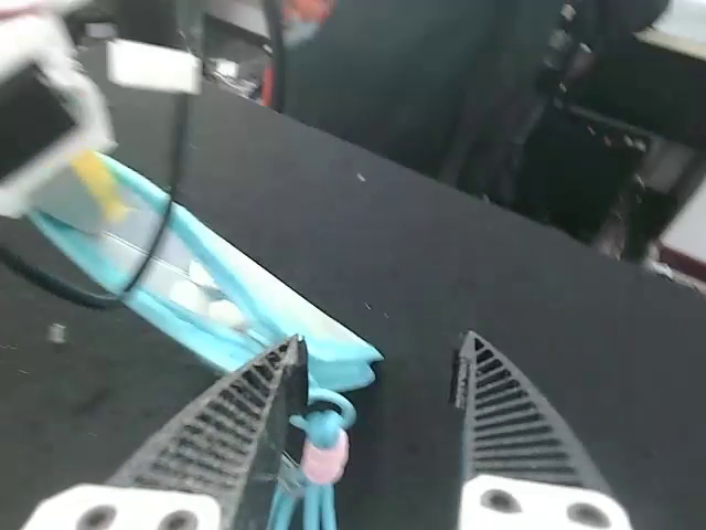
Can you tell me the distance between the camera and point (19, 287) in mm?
345

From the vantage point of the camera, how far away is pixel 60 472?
261 millimetres

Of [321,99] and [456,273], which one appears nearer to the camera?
[456,273]

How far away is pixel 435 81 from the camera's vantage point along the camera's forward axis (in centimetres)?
81.9

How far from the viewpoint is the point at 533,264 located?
1.427 feet

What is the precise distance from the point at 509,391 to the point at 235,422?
5.8 centimetres

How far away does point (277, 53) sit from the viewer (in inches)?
35.63

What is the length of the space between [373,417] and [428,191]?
0.856ft

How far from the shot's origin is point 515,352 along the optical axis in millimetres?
359

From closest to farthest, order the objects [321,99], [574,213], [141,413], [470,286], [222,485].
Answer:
[222,485] → [141,413] → [470,286] → [321,99] → [574,213]

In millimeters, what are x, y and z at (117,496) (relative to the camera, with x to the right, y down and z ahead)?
(-38, 36, 78)

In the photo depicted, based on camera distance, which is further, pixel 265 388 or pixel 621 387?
pixel 621 387

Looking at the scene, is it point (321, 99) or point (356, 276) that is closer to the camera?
point (356, 276)

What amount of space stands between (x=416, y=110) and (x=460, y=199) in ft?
1.368

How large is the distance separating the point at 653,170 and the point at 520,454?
69.02 inches

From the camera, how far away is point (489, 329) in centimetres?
37.2

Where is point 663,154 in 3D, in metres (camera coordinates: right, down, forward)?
(0.921, -0.340, 1.527)

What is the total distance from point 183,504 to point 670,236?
179.6 cm

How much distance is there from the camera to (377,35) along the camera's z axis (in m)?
0.801

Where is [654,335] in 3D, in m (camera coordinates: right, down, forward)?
(0.230, 0.055, 0.392)

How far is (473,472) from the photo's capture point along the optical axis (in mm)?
86

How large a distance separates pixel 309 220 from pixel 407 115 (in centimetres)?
49.7

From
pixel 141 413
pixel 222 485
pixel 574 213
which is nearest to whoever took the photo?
pixel 222 485
